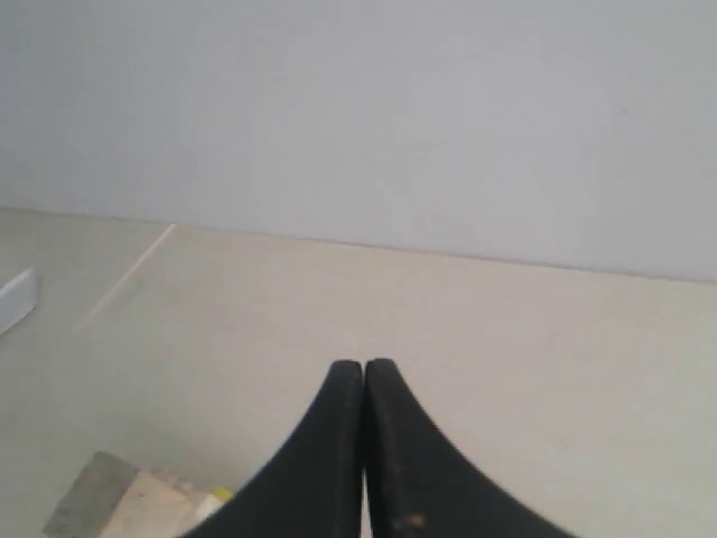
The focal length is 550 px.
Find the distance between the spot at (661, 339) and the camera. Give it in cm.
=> 42.7
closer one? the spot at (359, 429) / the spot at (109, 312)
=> spot at (359, 429)
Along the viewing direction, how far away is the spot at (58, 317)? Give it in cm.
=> 92.6
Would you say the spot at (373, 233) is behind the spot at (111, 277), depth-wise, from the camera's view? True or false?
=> false
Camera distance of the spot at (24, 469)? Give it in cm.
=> 68.2
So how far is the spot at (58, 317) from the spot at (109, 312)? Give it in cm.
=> 13.2
